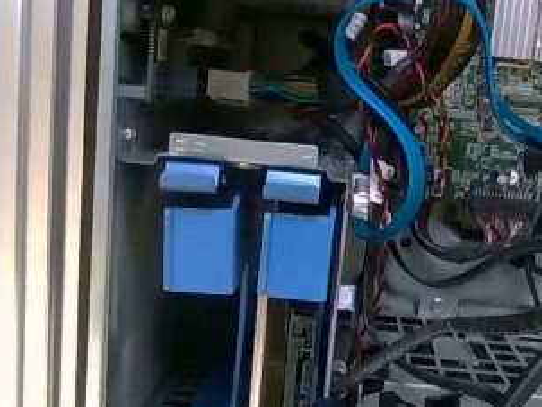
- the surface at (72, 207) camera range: 38 cm
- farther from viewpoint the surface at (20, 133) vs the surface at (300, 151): the surface at (20, 133)
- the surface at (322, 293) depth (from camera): 21 cm
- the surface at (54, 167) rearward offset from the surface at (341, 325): 11 cm
